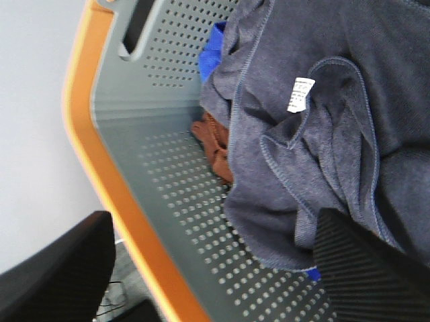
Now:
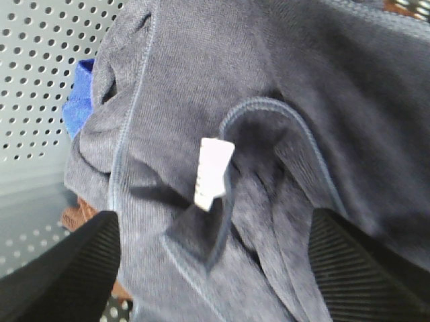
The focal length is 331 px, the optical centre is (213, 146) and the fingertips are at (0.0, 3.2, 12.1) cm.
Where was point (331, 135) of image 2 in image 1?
[378, 83]
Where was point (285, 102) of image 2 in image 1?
[351, 61]
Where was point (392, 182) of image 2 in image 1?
[412, 116]
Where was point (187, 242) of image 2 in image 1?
[277, 137]
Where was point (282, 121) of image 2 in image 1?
[348, 73]
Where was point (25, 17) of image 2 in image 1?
out of view
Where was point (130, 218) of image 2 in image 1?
[242, 125]
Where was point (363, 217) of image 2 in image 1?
[390, 137]
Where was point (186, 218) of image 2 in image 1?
[277, 127]
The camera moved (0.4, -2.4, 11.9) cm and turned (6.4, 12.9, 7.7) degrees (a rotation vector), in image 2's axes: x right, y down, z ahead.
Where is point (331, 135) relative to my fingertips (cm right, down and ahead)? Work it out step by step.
Match in image 1: (378, 83)
Lens distortion: small
Corrected for the turn = (378, 83) rotated by (-6.4, -12.9, -7.7) degrees = (285, 109)
Shift in x = 285 - 331 = -46 px
Pixels from centre = 285 - 213 = 72 px
Depth = (focal length * move right - pixels from centre * move ahead) / shift = (331 * 0.4 - 72 * 11.9) / (-46) = (132.4 - 856.8) / (-46) = -724.4 / (-46) = 15.7 cm
Right of the camera = (x - centre x) * depth / focal length = (331 - 213) * 15.7 / 331 = 5.6 cm
Down from the camera = (y - centre y) * depth / focal length = (135 - 146) * 15.7 / 331 = -0.5 cm
From the fingertips = (right, down, depth) - fingertips = (5.6, -0.5, 15.7) - (0.0, 3.2, 12.1) = (5.6, -3.7, 3.6) cm
Between the fingers? no
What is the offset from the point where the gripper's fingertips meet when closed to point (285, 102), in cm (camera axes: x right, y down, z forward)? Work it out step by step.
Match in image 1: (351, 61)
Lens distortion: small
Corrected for the turn = (351, 61) rotated by (-6.4, -12.9, -7.7) degrees = (259, 92)
Shift in x = 259 - 285 = -26 px
Pixels from centre = 259 - 213 = 46 px
Depth = (focal length * move right - pixels from centre * move ahead) / shift = (331 * 0.4 - 46 * 11.9) / (-26) = (132.4 - 547.4) / (-26) = -415 / (-26) = 16.0 cm
Right of the camera = (x - centre x) * depth / focal length = (285 - 213) * 16.0 / 331 = 3.5 cm
Down from the camera = (y - centre y) * depth / focal length = (102 - 146) * 16.0 / 331 = -2.1 cm
From the fingertips = (right, down, depth) - fingertips = (3.5, -2.1, 16.0) - (0.0, 3.2, 12.1) = (3.5, -5.3, 3.9) cm
Between the fingers? no
